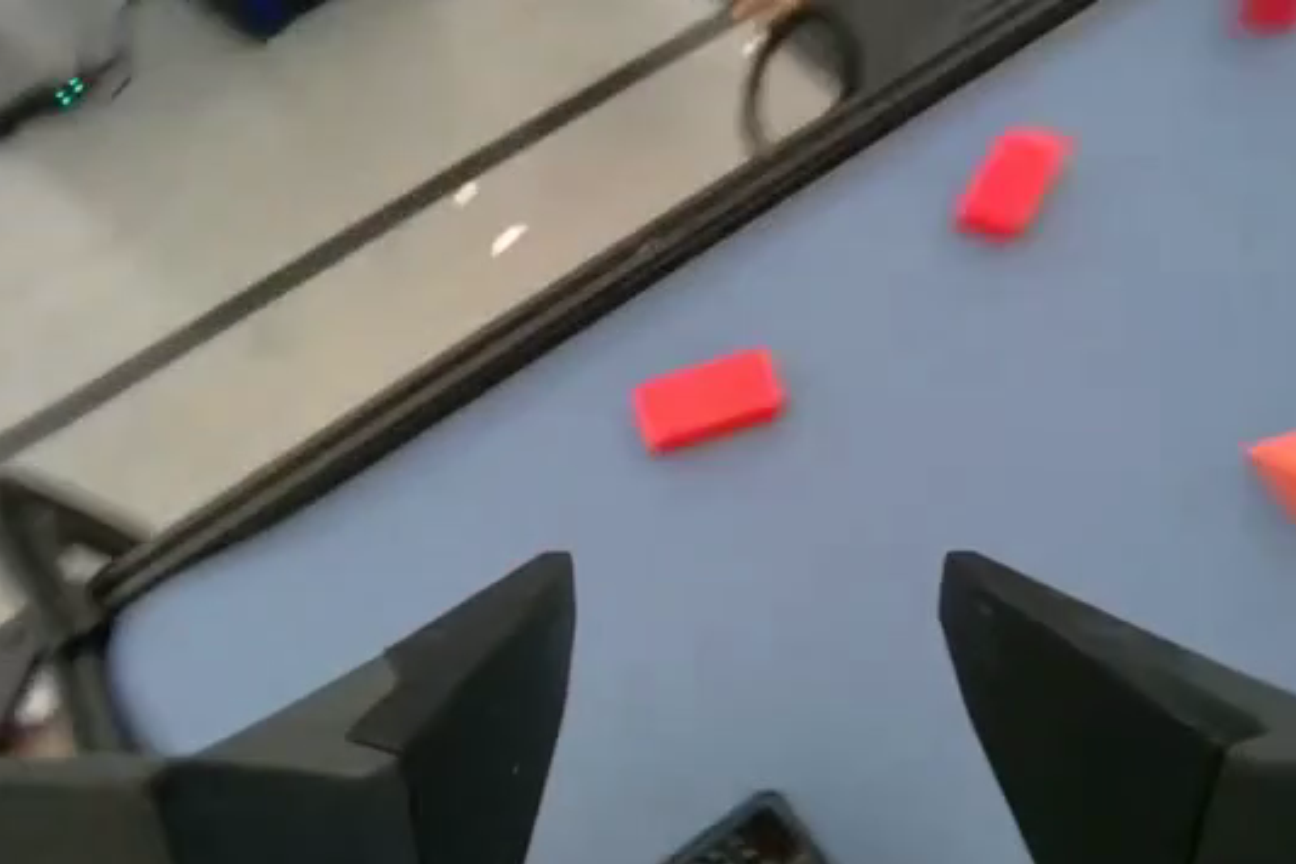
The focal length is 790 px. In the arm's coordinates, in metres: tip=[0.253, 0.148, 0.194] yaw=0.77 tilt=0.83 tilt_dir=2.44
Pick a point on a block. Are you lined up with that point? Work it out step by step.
Block: pixel (712, 399)
Spot straight below the gripper: (791, 750)
Offset right in the picture ≈ -0.028 m
Offset up in the picture ≈ 0.148 m
Picture right, in the arm's axes = (cos(yaw), sin(yaw)) = (cos(0.77), sin(0.77)) = (0.718, 0.696)
Picture up, in the arm's axes = (-sin(yaw), cos(yaw)) = (-0.696, 0.718)
Move = offset right × picture right + offset up × picture up = -0.028 × (0.718, 0.696) + 0.148 × (-0.696, 0.718) = (-0.123, 0.087) m
Target = tip + move = (0.253, 0.148) + (-0.123, 0.087) = (0.130, 0.235) m
Length of the move = √((-0.123)² + 0.087²) = 0.151 m
Lined up (within 0.02 m)? 0.151 ≥ 0.02, so no
